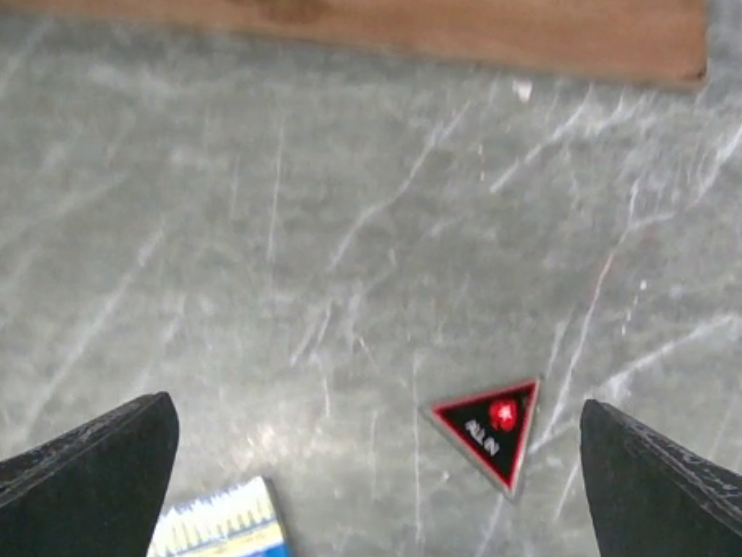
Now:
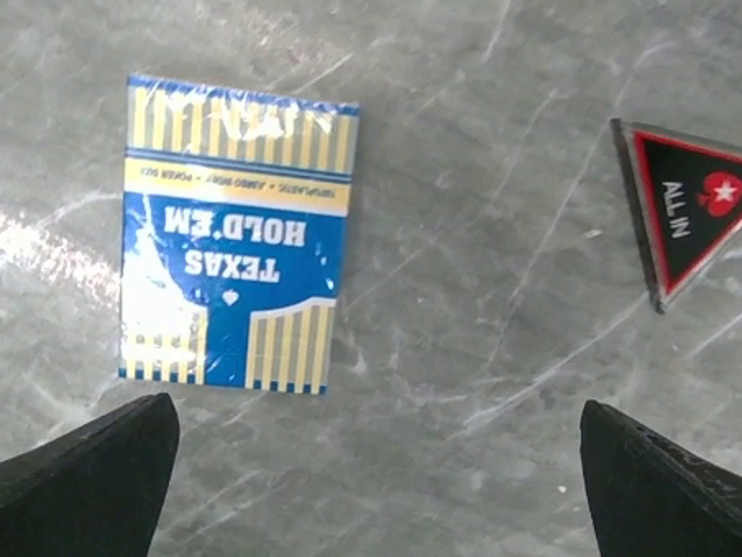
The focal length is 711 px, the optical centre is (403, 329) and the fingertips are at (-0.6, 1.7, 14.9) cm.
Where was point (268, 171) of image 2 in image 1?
[228, 538]
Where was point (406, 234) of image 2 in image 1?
[332, 534]
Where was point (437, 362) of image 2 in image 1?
out of view
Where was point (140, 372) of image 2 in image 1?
out of view
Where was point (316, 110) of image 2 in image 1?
[239, 490]
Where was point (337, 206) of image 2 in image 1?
[276, 538]
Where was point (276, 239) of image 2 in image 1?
out of view
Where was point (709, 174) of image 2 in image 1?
[490, 408]
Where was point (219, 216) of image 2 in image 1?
out of view
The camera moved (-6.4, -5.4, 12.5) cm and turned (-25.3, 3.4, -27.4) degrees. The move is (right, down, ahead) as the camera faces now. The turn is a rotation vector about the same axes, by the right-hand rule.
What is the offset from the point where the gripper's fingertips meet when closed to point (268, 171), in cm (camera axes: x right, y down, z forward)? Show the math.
In image 1: (228, 538)
Lens distortion: small
Without the rotation = (228, 538) rotated by (25.3, -3.4, 27.4) degrees = (181, 114)
Parallax in x = 181 − 268 = -87 px
Pixels from centre = 181 − 403 = -222 px
Depth = (focal length × move right − pixels from centre × move ahead) ÷ parallax = (711 × (-6.4) − (-222) × 12.5) ÷ (-87) = (-4550.4 − (-2775)) ÷ (-87) = -1775.4 ÷ (-87) = 20.4 cm
Right of the camera = (x − centre x) × depth ÷ focal length = (268 − 403) × 20.4 ÷ 711 = -3.9 cm
Down from the camera = (y − centre y) × depth ÷ focal length = (171 − 329) × 20.4 ÷ 711 = -4.5 cm
From the fingertips = (right, down, depth) − fingertips = (-3.9, -4.5, 20.4) − (-0.6, 1.7, 14.9) = (-3.3, -6.2, 5.5) cm
If I closed now, would that point be between the fingertips? no
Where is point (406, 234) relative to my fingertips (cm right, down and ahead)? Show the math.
In image 1: (332, 534)
Lens distortion: small
Without the rotation = (332, 534) rotated by (25.3, -3.4, 27.4) degrees = (280, 160)
Parallax in x = 280 − 406 = -126 px
Pixels from centre = 280 − 403 = -123 px
Depth = (focal length × move right − pixels from centre × move ahead) ÷ parallax = (711 × (-6.4) − (-123) × 12.5) ÷ (-126) = (-4550.4 − (-1537.5)) ÷ (-126) = -3012.9 ÷ (-126) = 23.9 cm
Right of the camera = (x − centre x) × depth ÷ focal length = (406 − 403) × 23.9 ÷ 711 = 0.1 cm
Down from the camera = (y − centre y) × depth ÷ focal length = (234 − 329) × 23.9 ÷ 711 = -3.2 cm
From the fingertips = (right, down, depth) − fingertips = (0.1, -3.2, 23.9) − (-0.6, 1.7, 14.9) = (0.7, -4.9, 9.0) cm
If I closed now, would that point be between the fingertips? no
